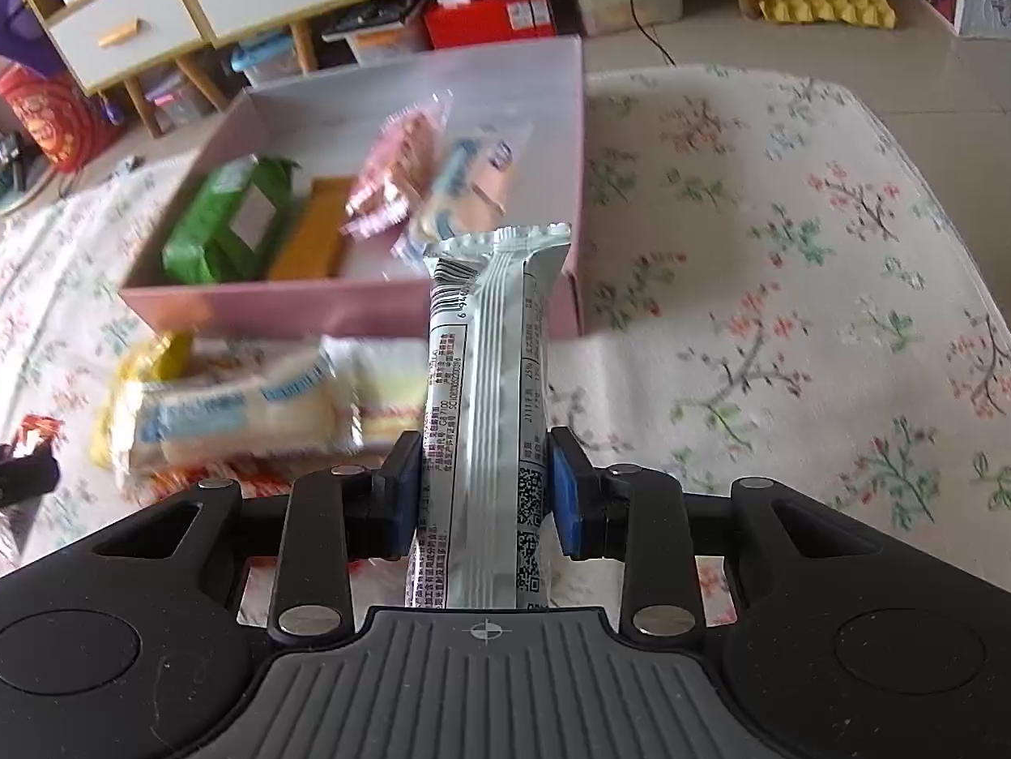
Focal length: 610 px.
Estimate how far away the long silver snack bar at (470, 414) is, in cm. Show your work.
Physical size: about 2.6 cm
Edges: (425, 412), (547, 419)
Size in pixels = sqrt((547 - 425)^2 + (419 - 412)^2) = 122 px
Depth = focal length * physical size / size in pixels = 610 * 2.6 / 122 = 13.0 cm
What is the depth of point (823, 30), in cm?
92.5
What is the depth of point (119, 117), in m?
1.220
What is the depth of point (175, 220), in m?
0.339
